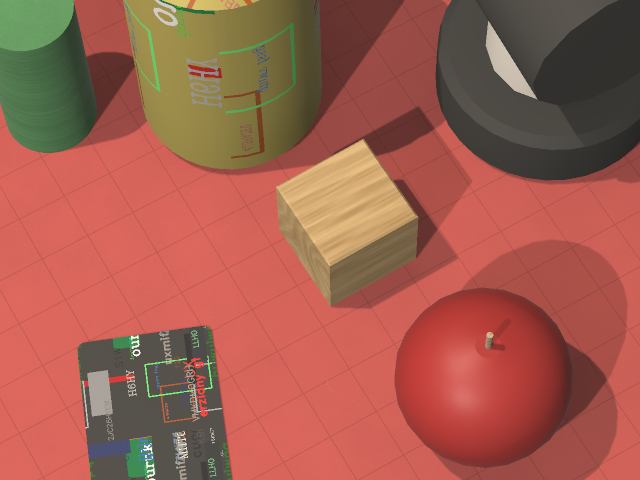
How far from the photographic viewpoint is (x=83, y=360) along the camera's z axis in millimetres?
870

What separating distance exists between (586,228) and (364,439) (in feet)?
0.423

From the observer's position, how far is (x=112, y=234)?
2.935ft

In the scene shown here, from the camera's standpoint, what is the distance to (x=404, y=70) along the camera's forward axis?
925mm

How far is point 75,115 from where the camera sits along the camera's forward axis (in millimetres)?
893

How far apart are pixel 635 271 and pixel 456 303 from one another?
102 millimetres

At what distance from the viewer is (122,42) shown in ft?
3.062

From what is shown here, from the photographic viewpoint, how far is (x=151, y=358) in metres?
0.870

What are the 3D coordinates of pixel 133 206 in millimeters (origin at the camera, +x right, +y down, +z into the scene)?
(-77, -14, 900)

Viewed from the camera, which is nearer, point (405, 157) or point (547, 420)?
point (547, 420)

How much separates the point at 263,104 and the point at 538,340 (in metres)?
0.145

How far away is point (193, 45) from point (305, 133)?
0.107 meters

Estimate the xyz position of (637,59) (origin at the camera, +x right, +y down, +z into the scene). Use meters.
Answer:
(0.123, -0.070, 0.843)

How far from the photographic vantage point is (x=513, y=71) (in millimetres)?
869

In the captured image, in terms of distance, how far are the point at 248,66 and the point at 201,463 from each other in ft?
0.511

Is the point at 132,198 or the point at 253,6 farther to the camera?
the point at 132,198

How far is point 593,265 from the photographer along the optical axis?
88.5 centimetres

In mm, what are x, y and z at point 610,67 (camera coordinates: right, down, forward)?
(111, -66, 838)

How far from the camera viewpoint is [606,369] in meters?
0.866
